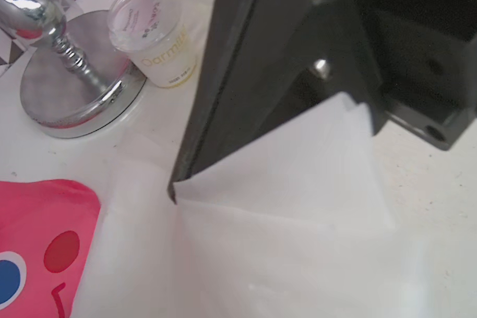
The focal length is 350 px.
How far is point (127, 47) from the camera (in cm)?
30.8
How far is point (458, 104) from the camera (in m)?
0.100
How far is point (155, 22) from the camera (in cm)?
30.6
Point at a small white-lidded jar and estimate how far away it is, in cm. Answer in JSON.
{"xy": [149, 33], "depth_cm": 30.5}
